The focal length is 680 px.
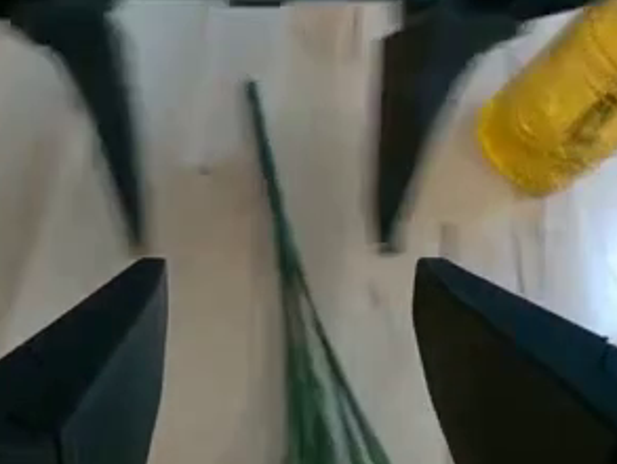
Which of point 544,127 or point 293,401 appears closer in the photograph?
point 293,401

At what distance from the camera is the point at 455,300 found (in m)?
0.092

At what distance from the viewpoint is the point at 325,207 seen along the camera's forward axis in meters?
0.318

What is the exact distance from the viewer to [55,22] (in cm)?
17.3

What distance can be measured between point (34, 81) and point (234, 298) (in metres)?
0.127

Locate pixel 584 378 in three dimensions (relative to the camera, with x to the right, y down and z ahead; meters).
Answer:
(0.027, 0.014, 0.071)

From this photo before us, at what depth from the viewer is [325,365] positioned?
0.935ft

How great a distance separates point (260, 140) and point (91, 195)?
85 millimetres

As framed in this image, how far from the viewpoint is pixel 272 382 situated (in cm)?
27.2

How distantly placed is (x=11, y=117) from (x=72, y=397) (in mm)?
240

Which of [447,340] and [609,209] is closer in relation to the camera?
[447,340]

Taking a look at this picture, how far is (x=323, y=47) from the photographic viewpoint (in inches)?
14.30

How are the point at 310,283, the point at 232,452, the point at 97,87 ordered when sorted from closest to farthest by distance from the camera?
the point at 97,87
the point at 232,452
the point at 310,283

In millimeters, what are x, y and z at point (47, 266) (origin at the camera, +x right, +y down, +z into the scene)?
(-99, 13, 253)

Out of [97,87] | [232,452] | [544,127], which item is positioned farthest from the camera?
[544,127]

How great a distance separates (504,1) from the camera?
0.628 ft

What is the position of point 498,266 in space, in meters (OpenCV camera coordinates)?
(0.091, 0.016, 0.346)

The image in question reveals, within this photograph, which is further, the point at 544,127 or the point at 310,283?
the point at 544,127

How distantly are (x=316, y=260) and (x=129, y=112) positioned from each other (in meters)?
0.132

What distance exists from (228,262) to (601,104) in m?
0.188

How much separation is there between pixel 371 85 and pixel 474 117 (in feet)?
0.209

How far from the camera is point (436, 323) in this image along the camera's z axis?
0.325 ft

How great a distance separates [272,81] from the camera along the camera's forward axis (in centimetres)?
33.8
